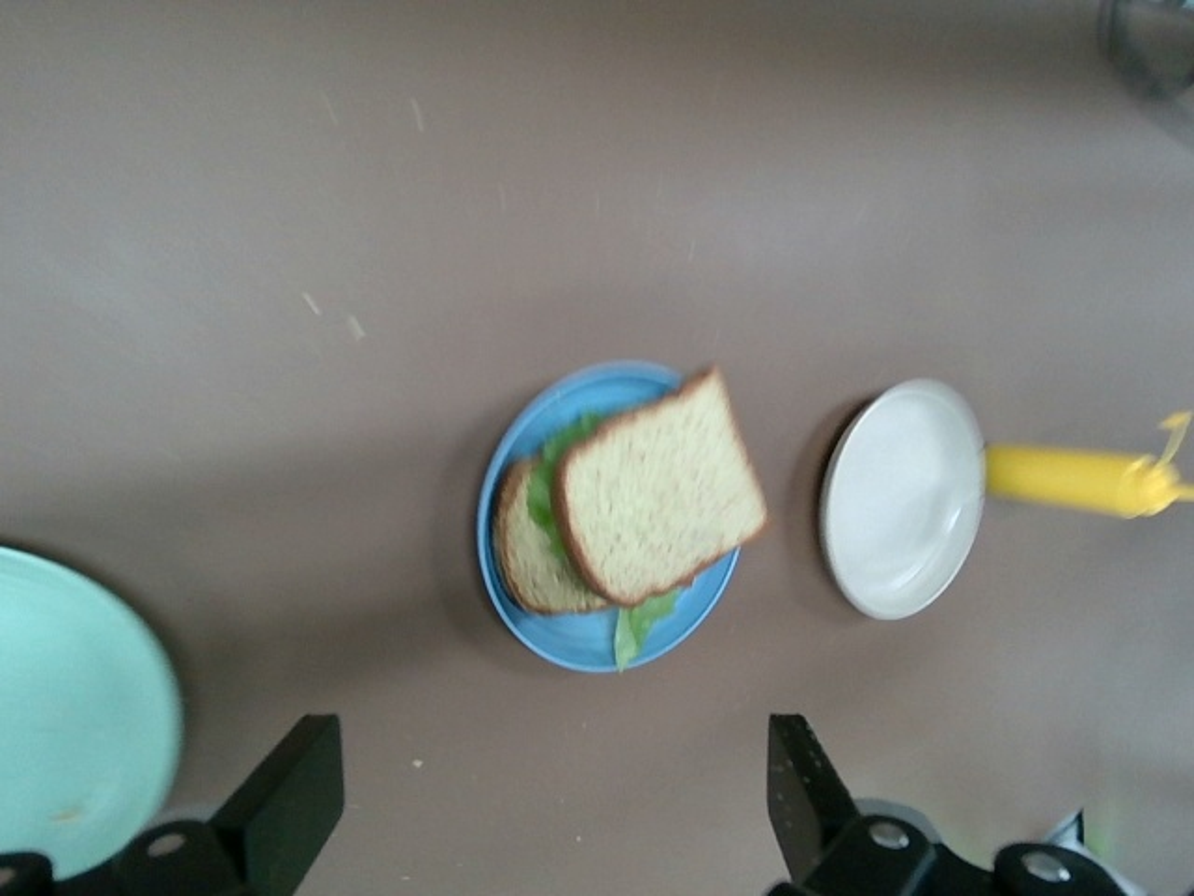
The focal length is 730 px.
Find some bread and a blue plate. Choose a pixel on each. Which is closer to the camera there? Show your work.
Bread: pixel (657, 495), depth ≈ 40.9 cm
Blue plate: pixel (579, 639), depth ≈ 47.7 cm
Depths: 40.9 < 47.7
Closer to the camera: bread
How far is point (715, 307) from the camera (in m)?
0.516
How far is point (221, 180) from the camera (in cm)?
35.6
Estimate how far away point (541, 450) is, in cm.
44.4
